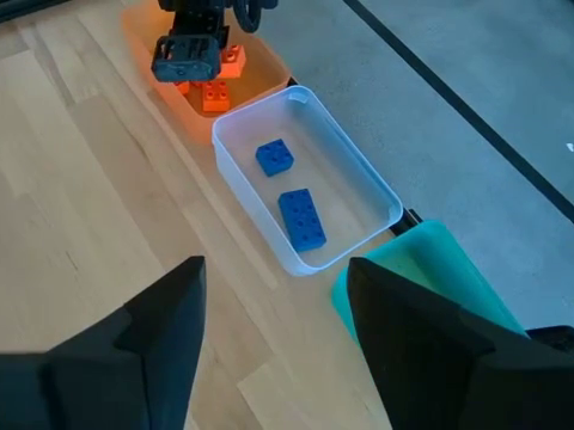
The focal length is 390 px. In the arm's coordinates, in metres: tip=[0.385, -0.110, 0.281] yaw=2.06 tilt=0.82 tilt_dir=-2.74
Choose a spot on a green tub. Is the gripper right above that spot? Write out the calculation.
Green tub: pixel (451, 281)
Going straight down, the gripper lands at: (216, 367)
Offset right in the picture ≈ 0.244 m
Offset up in the picture ≈ 0.083 m
Picture right, in the arm's axes = (cos(yaw), sin(yaw)) = (cos(2.06), sin(2.06)) = (-0.470, 0.883)
Picture up, in the arm's axes = (-sin(yaw), cos(yaw)) = (-0.883, -0.470)
Move = offset right · picture right + offset up · picture up = 0.244 · (-0.470, 0.883) + 0.083 · (-0.883, -0.470) = (-0.188, 0.176) m
Goal = tip + move = (0.385, -0.110) + (-0.188, 0.176) = (0.197, 0.066) m
Distance to move = √((-0.188)² + 0.176²) = 0.258 m
Lined up (within 0.02 m)? 0.258 ≥ 0.02, so no
